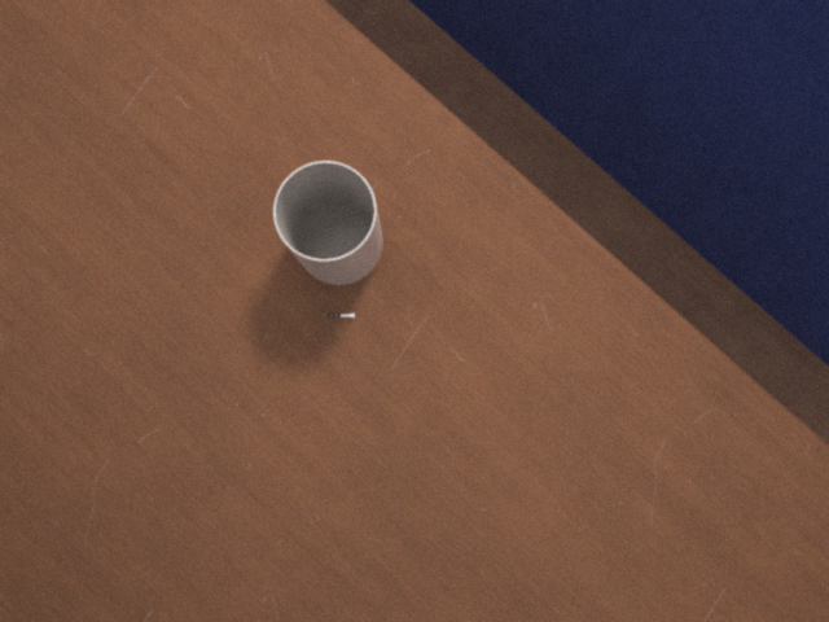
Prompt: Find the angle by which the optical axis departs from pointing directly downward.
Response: 7°.

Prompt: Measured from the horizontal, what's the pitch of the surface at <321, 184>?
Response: 90°.

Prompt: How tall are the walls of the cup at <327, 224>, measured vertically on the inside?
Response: 9.8 centimeters.

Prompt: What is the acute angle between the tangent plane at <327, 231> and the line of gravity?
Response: 90°.

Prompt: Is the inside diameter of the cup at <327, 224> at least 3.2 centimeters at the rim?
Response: Yes.

